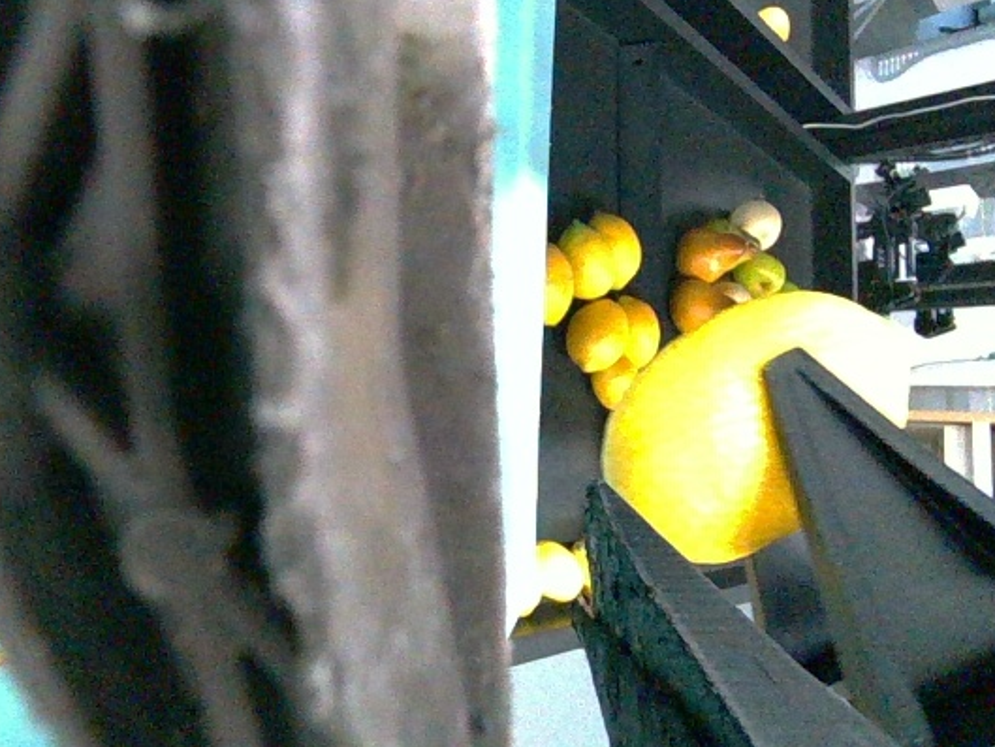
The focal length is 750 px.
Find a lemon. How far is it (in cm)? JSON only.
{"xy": [617, 228], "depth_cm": 83.5}
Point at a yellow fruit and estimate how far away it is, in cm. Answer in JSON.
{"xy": [597, 337], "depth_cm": 81.6}
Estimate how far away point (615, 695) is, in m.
0.084
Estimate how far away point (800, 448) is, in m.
0.160
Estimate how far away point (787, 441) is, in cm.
16.1
